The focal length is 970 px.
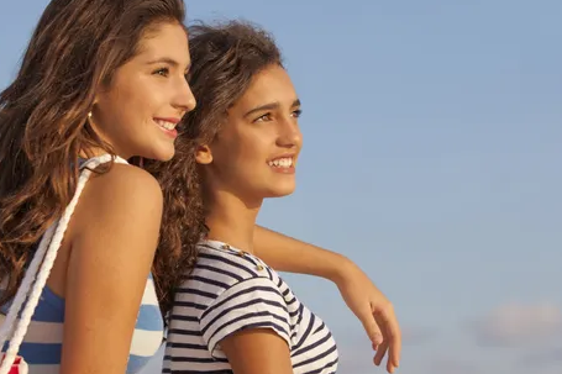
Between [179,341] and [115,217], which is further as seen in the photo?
[179,341]

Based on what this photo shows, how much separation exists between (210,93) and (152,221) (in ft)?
3.68

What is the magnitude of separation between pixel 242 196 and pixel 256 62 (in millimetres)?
586

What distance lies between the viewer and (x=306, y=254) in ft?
16.0

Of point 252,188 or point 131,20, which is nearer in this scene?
point 131,20

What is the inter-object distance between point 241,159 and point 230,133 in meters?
0.12

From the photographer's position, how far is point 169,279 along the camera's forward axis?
3.86 m

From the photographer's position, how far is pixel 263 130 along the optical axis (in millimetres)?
4073

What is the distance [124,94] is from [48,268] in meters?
0.72

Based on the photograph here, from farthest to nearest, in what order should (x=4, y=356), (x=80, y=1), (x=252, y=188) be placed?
(x=252, y=188) → (x=80, y=1) → (x=4, y=356)

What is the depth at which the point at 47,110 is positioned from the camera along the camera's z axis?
323cm

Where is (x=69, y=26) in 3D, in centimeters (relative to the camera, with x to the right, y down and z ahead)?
(-73, -56, 335)

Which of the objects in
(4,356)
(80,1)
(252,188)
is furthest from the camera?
(252,188)

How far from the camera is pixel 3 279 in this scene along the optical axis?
3.14 metres

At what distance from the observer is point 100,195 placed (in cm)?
301

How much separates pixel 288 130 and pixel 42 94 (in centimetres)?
119

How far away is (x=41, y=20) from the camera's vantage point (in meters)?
3.43

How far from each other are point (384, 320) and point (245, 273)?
1296 millimetres

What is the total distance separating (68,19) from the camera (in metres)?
3.35

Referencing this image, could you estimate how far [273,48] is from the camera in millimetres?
4357

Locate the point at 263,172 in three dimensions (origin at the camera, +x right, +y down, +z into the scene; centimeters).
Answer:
(-7, -6, 405)

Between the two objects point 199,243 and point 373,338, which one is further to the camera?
point 373,338

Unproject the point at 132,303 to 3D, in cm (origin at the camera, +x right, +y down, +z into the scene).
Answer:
(-45, 35, 295)
